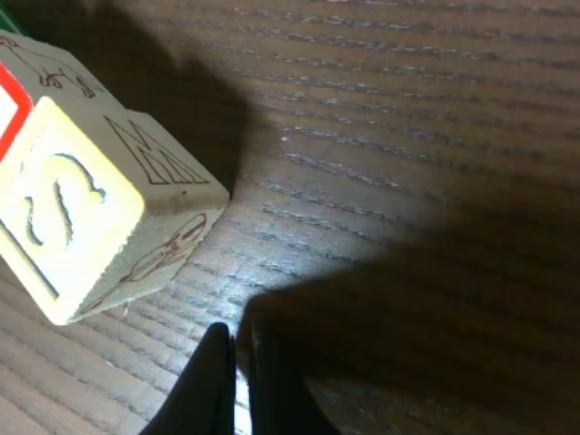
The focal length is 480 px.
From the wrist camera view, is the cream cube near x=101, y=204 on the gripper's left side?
Yes.
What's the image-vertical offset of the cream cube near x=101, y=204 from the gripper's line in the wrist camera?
Up: 0.036 m.
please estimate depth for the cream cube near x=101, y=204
Approx. 0.078 m.
